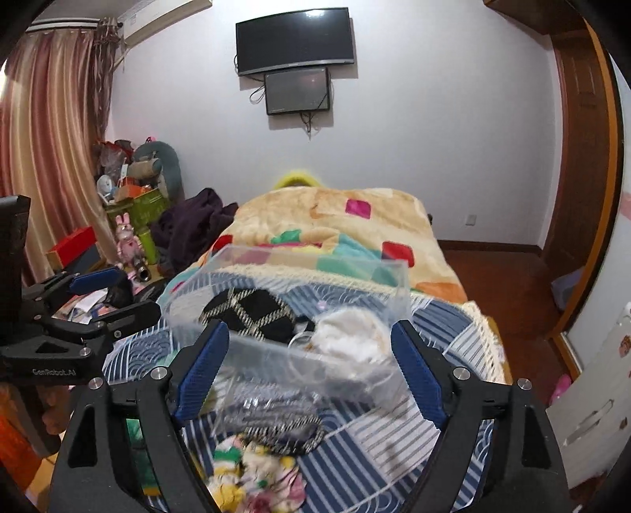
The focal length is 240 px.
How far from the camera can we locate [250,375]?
228mm

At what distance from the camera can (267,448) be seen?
0.513 ft

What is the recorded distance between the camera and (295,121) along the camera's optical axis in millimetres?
1353

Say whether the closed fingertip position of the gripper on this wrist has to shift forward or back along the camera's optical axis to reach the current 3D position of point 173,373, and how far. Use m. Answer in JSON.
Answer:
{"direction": "back", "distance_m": 0.058}

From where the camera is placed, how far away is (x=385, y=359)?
0.648 ft

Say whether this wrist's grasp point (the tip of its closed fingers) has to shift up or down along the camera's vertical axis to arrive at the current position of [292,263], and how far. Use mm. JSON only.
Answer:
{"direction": "up", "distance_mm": 35}

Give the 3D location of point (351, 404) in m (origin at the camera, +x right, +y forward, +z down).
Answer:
(0.042, 0.204, 0.137)

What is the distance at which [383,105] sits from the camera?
4.009 ft

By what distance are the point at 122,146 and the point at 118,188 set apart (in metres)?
0.41

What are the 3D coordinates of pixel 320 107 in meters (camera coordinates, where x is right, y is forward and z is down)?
(0.073, 1.231, -0.909)

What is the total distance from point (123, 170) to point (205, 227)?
1.30 m

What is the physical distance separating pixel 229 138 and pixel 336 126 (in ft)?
2.37

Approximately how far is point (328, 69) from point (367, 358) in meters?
1.57

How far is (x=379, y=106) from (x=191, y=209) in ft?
4.02

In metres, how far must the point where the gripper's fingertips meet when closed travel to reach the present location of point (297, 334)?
0.15

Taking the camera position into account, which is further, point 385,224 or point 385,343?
point 385,224

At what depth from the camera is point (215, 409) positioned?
7.89 inches

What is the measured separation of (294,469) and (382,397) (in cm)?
9.9

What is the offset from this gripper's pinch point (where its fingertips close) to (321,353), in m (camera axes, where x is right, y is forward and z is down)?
(0.012, 0.093, 0.050)

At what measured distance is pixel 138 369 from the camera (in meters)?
0.23

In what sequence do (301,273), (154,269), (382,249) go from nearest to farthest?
(301,273) < (382,249) < (154,269)

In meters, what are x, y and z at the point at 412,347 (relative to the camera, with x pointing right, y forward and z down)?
(0.043, 0.089, 0.035)

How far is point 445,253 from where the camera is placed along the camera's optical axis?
1.62 m

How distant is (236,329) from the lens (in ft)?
0.87

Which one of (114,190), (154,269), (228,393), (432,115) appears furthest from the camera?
(114,190)

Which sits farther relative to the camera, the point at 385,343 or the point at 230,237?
the point at 230,237

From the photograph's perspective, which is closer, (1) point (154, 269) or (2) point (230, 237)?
(2) point (230, 237)
